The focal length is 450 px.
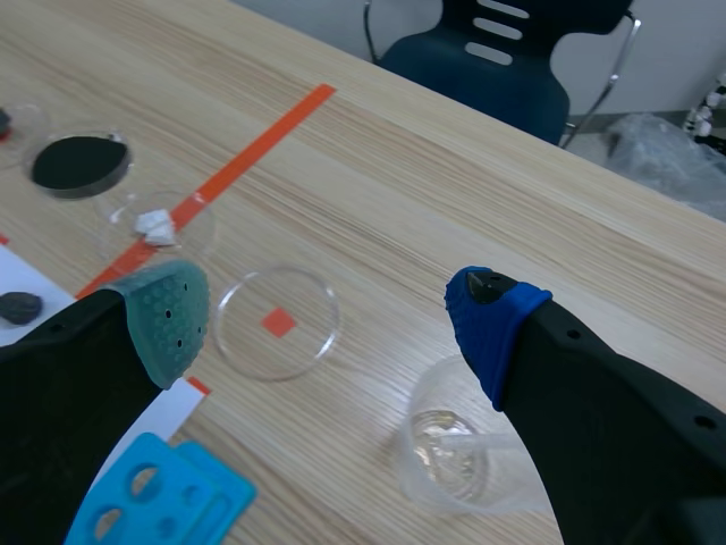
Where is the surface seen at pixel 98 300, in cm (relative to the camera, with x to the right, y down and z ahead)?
(-5.8, 0.6, 9.4)

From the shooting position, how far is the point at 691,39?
1.241 m

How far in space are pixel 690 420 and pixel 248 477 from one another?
27.2cm

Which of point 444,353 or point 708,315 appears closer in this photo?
point 444,353

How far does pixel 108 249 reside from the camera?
0.357 meters

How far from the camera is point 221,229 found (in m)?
0.375

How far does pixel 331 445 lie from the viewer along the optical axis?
0.293 meters

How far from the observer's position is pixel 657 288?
0.373m

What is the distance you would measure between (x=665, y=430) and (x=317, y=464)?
25.7cm

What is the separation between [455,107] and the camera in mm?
474

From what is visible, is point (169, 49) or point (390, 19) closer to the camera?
point (169, 49)

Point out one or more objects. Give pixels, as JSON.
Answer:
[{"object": "beaker", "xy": [461, 460]}]

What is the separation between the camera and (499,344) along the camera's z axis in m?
0.106

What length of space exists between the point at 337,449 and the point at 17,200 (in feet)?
1.124

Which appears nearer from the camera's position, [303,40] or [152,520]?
[152,520]

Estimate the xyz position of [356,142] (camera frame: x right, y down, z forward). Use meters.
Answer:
(-0.013, -0.126, 0.438)

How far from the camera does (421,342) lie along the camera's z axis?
0.335 metres

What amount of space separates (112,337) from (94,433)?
1.9cm
